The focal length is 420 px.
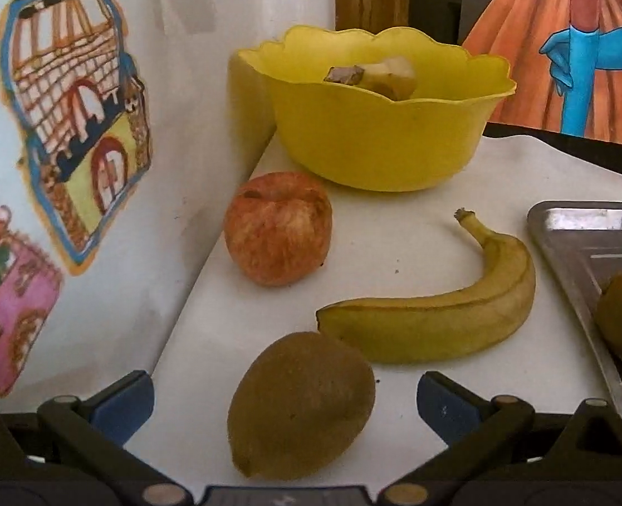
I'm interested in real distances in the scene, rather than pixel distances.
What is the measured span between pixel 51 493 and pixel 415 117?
242 mm

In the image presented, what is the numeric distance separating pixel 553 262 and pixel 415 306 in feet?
0.418

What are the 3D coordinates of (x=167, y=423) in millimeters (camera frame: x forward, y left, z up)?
(172, 66, -79)

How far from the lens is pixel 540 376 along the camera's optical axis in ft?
0.627

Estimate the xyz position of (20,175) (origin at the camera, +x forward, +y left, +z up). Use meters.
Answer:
(0.097, 0.084, 0.024)

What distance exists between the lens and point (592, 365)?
0.193 meters

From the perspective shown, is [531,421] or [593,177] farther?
[593,177]

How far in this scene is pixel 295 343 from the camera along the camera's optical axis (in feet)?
0.531

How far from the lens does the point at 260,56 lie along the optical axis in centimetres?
30.4

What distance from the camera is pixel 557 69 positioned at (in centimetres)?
57.8

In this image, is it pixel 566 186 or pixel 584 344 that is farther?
pixel 566 186

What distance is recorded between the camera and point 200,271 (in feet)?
0.825

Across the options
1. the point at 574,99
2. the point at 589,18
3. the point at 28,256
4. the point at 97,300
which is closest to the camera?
the point at 28,256

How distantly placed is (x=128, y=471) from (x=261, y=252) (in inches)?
6.22

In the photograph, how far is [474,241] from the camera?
0.275 meters

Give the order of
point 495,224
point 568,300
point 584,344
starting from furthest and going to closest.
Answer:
point 495,224 → point 568,300 → point 584,344

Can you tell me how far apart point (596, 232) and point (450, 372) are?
0.677ft

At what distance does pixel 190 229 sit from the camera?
0.777 feet

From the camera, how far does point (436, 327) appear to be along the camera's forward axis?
18.7cm

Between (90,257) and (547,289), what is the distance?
25.8 centimetres

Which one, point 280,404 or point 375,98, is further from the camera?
point 375,98

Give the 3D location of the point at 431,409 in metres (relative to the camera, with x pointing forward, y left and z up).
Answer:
(0.121, -0.039, -0.049)

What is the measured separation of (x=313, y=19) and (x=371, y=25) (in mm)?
59
